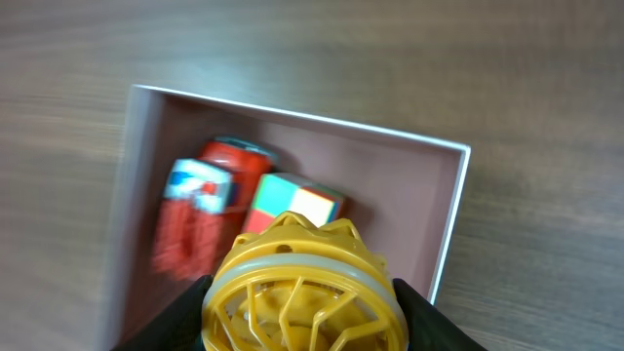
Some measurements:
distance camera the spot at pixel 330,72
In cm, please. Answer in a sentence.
The spot at pixel 330,72 appears at a camera distance of 25.2 cm.
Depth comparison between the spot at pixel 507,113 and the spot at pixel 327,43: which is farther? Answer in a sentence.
Of the spot at pixel 507,113 and the spot at pixel 327,43, the one farther from the camera is the spot at pixel 327,43.
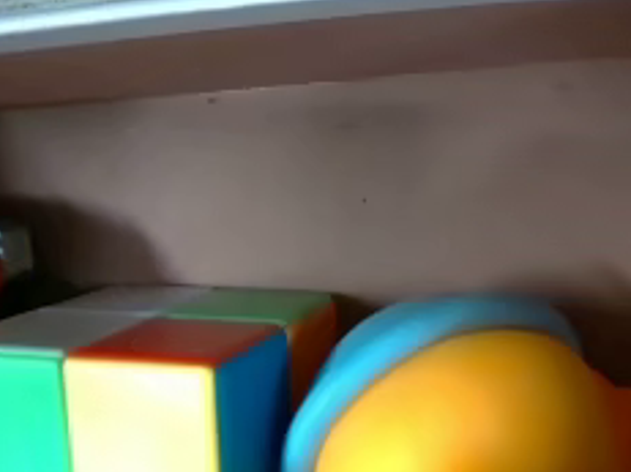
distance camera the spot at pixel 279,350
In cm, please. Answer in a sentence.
The spot at pixel 279,350 appears at a camera distance of 14.3 cm.
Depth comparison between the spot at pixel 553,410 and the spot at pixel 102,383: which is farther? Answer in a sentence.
Of the spot at pixel 553,410 and the spot at pixel 102,383, the one farther from the camera is the spot at pixel 102,383.
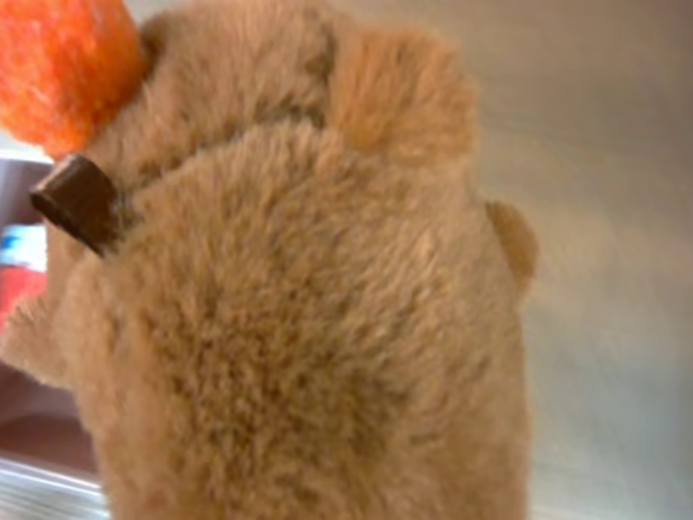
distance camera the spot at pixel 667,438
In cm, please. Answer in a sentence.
The spot at pixel 667,438 appears at a camera distance of 32.7 cm.
